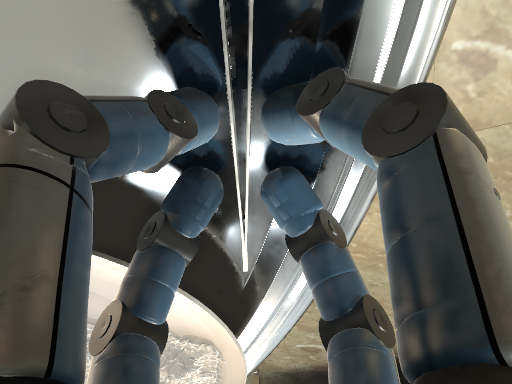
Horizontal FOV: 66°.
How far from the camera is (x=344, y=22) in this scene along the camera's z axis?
117 mm

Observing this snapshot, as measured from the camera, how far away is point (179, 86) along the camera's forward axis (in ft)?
0.429

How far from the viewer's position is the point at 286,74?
12.9 centimetres

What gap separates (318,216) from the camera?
0.137 metres

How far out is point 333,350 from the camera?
117mm

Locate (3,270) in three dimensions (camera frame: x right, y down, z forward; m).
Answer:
(-0.031, 0.010, 0.049)

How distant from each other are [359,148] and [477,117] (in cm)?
109.0

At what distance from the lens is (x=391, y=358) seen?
11.4 centimetres

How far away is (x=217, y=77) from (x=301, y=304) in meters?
0.132

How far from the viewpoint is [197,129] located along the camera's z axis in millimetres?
107

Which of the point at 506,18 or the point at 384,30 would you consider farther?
the point at 506,18

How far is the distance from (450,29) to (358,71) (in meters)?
0.894

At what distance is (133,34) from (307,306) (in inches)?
6.22

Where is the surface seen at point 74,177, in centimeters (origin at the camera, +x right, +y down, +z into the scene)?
(-2.9, -0.2, 6.4)

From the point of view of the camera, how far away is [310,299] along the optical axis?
8.18 inches

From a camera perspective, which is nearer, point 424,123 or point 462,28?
point 424,123

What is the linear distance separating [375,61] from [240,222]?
7.8 centimetres

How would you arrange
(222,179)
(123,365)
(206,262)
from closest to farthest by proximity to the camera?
(123,365)
(222,179)
(206,262)

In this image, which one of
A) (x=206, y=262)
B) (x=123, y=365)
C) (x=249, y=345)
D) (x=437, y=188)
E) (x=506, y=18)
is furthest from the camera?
(x=506, y=18)

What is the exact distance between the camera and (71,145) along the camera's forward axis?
6.8 centimetres

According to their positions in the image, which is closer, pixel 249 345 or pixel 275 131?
pixel 275 131

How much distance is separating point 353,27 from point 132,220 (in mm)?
115

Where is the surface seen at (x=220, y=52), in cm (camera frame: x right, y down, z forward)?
(-1.1, -4.4, 12.4)
